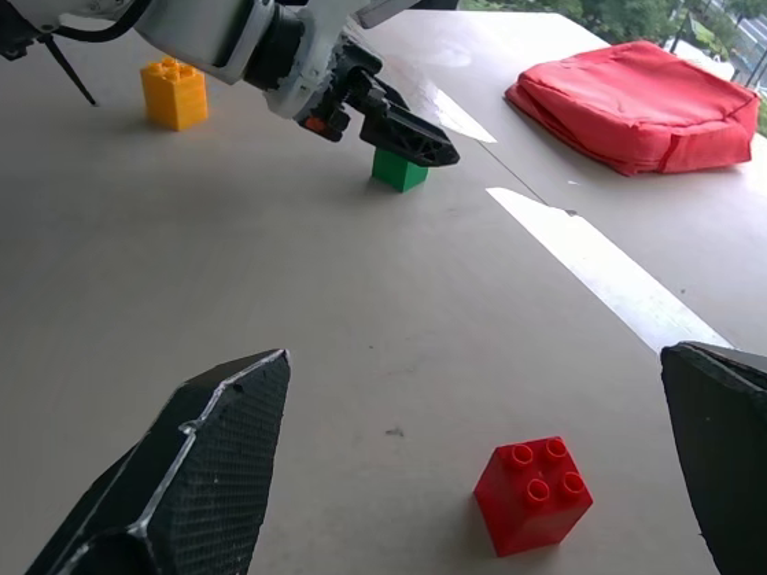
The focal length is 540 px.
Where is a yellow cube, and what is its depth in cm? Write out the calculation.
Pixel: (174, 92)
Edges: (144, 97), (206, 89)
Size in the image = √((206 - 144)² + (97 - 89)²) = 63 px
Real size ≈ 4.4 cm
Distance from the camera = focal length · real size / size in the image = 540 · 4.4 / 63 = 37.7 cm
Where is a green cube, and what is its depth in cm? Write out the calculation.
Pixel: (401, 168)
Edges: (374, 163), (420, 183)
Size in the image = √((420 - 374)² + (183 - 163)²) = 50 px
Real size ≈ 3.8 cm
Distance from the camera = focal length · real size / size in the image = 540 · 3.8 / 50 = 41.0 cm
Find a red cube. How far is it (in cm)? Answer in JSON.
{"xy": [537, 494], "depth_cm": 20.1}
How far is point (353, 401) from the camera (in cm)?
25.9
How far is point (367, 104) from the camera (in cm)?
35.4
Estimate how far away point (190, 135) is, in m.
0.40
